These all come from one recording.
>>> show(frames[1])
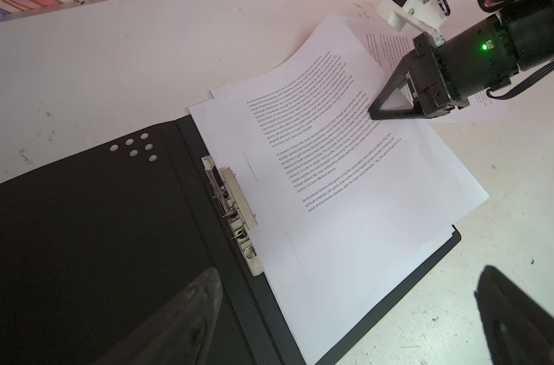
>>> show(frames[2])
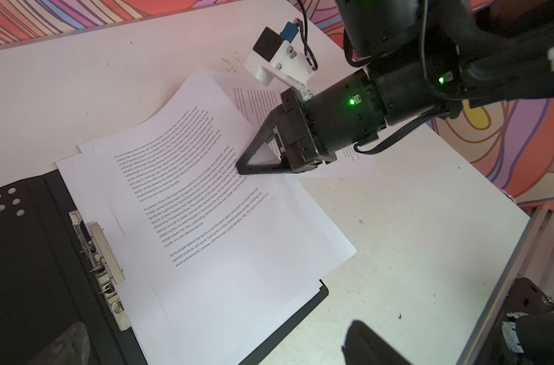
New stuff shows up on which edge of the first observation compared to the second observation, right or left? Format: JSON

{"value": "left"}

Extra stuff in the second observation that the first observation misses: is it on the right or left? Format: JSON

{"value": "right"}

